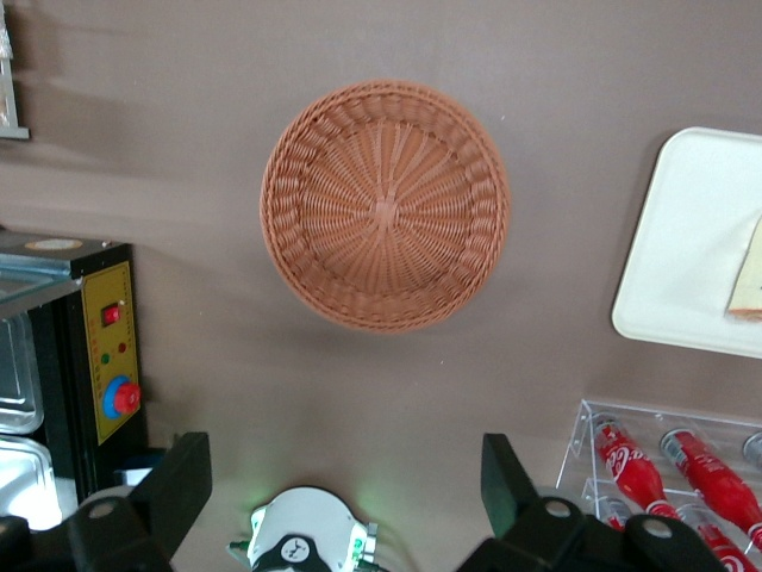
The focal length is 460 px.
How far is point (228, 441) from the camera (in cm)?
72.0
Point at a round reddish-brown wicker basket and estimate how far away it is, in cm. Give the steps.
Pixel: (385, 209)
Endpoints: (297, 117), (473, 294)
Apparent size = √((473 − 297)² + (294 − 117)²) = 250 px
Physical size ≈ 29.0 cm
Depth = focal length × physical size ÷ apparent size = 460 × 29.0 ÷ 250 = 53.4 cm
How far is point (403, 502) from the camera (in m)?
0.73
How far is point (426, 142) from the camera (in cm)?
56.0
